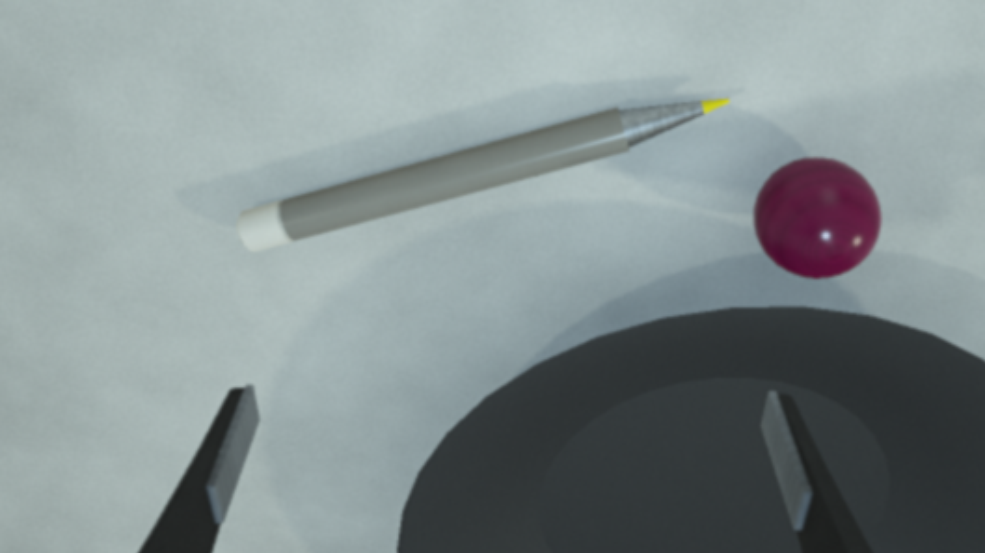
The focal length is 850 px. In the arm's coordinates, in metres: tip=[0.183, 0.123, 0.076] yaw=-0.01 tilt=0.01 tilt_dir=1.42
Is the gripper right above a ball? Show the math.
Ball: at (816, 218)
Going straight down, the gripper lands at: (514, 182)
Offset right in the image ≈ 0.064 m
Offset up in the image ≈ 0.002 m
Image right, in the arm's axes = (cos(yaw), sin(yaw)) = (cos(-0.01), sin(-0.01)) = (1.000, -0.010)
Image up, in the arm's axes = (-sin(yaw), cos(yaw)) = (0.010, 1.000)
Move = offset right × image right + offset up × image up = 0.064 × (1.000, -0.010) + 0.002 × (0.010, 1.000) = (0.064, 0.001) m
New position = tip + move = (0.183, 0.123) + (0.064, 0.001) = (0.247, 0.124) m
Distance to move = √(0.064² + 0.001²) = 0.064 m
Lined up (within 0.02 m)? 0.064 ≥ 0.02, so no
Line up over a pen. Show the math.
Pen: at (462, 172)
Going straight down, the gripper lands at: (514, 182)
Offset right in the image ≈ -0.011 m
Offset up in the image ≈ 0.003 m
Image right, in the arm's axes = (cos(yaw), sin(yaw)) = (cos(-0.01), sin(-0.01)) = (1.000, -0.010)
Image up, in the arm's axes = (-sin(yaw), cos(yaw)) = (0.010, 1.000)
Move = offset right × image right + offset up × image up = -0.011 × (1.000, -0.010) + 0.003 × (0.010, 1.000) = (-0.011, 0.003) m
New position = tip + move = (0.183, 0.123) + (-0.011, 0.003) = (0.172, 0.126) m
Distance to move = √((-0.011)² + 0.003²) = 0.011 m
Lined up already (within 0.02 m)? 0.011 < 0.02, so yes
